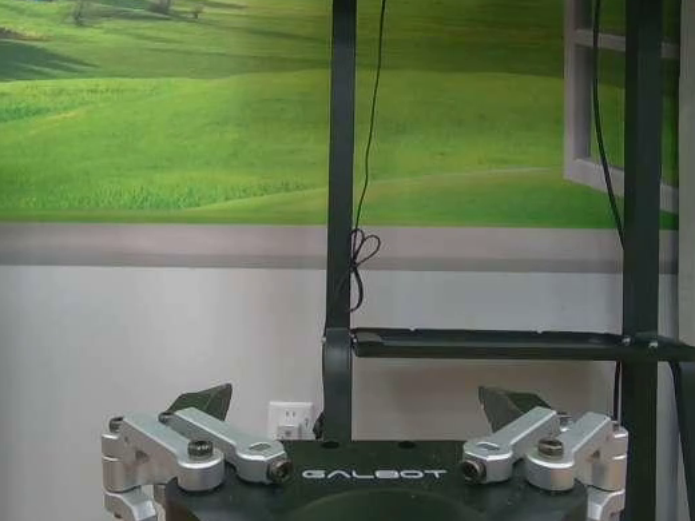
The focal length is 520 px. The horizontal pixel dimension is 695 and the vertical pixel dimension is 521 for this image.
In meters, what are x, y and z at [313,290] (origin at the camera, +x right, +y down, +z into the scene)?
(-0.065, 0.058, 0.991)

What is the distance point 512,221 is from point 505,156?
12.2 centimetres

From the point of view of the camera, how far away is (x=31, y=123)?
995mm

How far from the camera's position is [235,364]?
38.78 inches

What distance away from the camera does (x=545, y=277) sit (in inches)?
39.18

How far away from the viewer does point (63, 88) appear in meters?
0.998

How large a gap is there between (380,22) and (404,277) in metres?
0.470

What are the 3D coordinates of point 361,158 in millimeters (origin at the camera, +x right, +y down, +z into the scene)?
(26, -193, 1000)

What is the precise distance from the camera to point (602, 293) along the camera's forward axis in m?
0.996

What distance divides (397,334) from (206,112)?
1.817 feet

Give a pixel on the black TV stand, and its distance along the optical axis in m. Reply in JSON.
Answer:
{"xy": [344, 218], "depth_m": 0.852}

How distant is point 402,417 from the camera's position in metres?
0.986

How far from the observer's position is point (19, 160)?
39.08 inches

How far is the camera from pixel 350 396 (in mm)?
726

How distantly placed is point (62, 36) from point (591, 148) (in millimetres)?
1042
